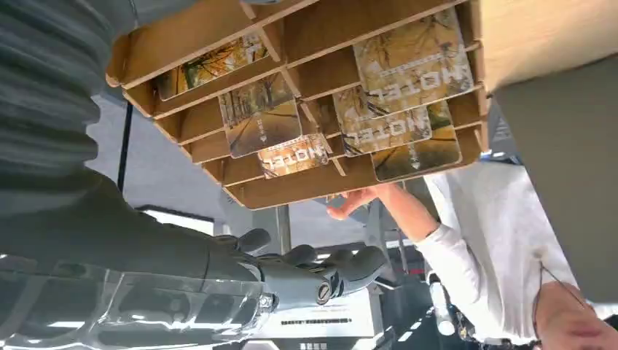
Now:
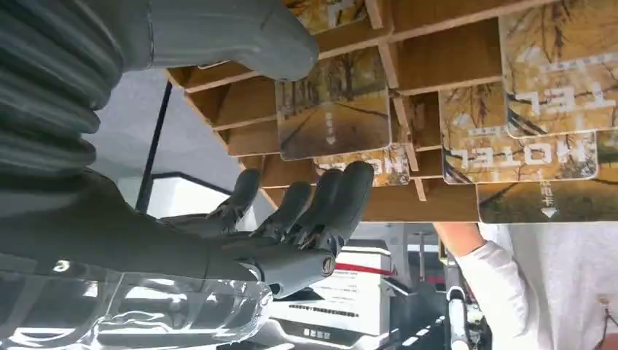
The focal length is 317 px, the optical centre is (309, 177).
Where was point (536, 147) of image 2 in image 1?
[396, 123]
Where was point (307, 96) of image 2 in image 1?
[243, 110]
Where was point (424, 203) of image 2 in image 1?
[345, 177]
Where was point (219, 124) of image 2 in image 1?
[183, 139]
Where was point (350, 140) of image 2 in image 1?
[275, 136]
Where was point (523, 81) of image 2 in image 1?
[372, 83]
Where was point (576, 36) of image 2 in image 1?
[394, 53]
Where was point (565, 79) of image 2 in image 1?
[393, 79]
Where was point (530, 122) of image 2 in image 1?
[379, 107]
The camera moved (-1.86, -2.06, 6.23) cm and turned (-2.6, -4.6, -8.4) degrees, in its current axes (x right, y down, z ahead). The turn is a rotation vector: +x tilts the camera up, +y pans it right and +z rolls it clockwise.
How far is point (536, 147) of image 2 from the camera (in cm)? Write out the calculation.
Match in image 1: (396, 123)
Lens distortion: small
Corrected for the turn = (396, 123) rotated by (2.6, 4.6, 8.4) degrees = (433, 122)
Parallax in x = 433 - 536 = -103 px
Pixels from centre = 433 - 309 = 124 px
Depth = (focal length × move right - pixels from centre × move ahead) / parallax = (317 × (-1.86) - 124 × 6.23) / (-103) = (-589.62 - 772.52) / (-103) = -1362.14 / (-103) = 13.2 cm
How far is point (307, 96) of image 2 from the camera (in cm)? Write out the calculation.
Match in image 1: (243, 110)
Lens distortion: small
Corrected for the turn = (243, 110) rotated by (2.6, 4.6, 8.4) degrees = (280, 89)
Parallax in x = 280 - 307 = -27 px
Pixels from centre = 280 - 309 = -29 px
Depth = (focal length × move right - pixels from centre × move ahead) / parallax = (317 × (-1.86) - (-29) × 6.23) / (-27) = (-589.62 - (-180.67)) / (-27) = -408.95 / (-27) = 15.1 cm
